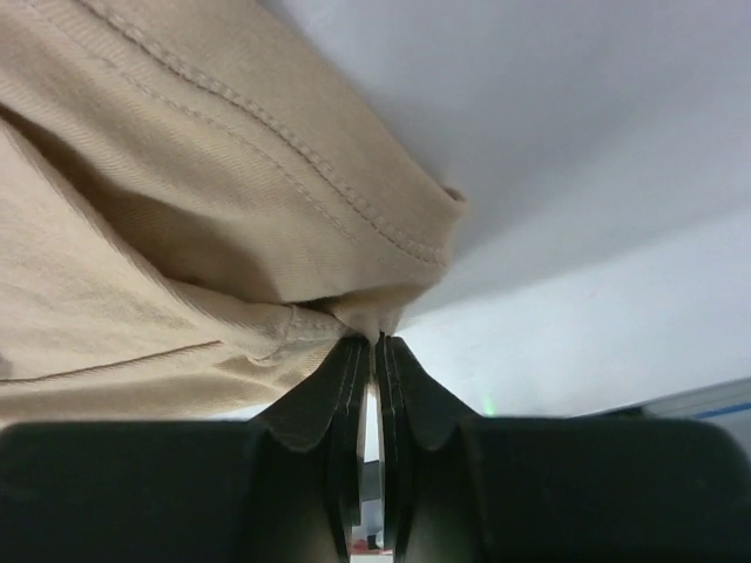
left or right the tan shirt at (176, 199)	left
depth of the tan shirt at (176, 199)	9.7 cm
